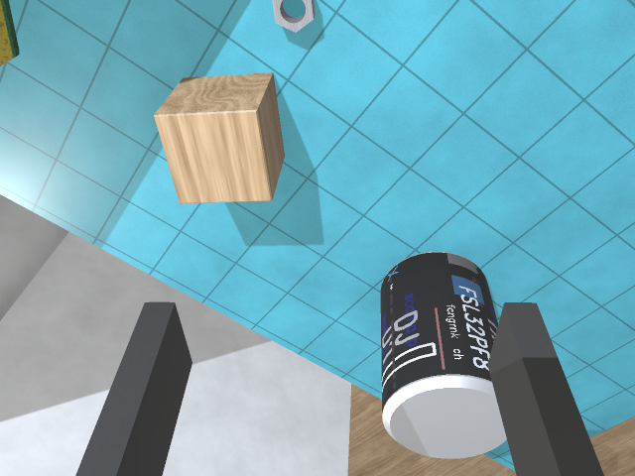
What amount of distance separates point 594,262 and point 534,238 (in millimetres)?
46

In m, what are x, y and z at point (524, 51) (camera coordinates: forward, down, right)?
(0.273, -0.096, 0.107)

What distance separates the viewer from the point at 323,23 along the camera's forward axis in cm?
27.3

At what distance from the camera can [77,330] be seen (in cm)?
65.0

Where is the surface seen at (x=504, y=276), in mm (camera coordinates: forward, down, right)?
(363, 26, 128)

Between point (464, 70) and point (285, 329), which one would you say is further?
point (285, 329)

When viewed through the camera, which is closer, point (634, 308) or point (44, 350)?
point (634, 308)

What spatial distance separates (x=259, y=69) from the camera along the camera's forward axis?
29.0 cm

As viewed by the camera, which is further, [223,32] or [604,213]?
[604,213]

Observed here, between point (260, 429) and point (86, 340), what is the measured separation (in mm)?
255

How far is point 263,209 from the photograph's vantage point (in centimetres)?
34.7

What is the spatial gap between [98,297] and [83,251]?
0.253 feet

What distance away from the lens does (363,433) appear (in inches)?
69.41

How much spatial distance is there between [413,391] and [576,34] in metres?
0.199

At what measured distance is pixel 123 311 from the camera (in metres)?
0.706

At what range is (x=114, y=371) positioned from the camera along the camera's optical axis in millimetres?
645

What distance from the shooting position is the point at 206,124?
0.256 m

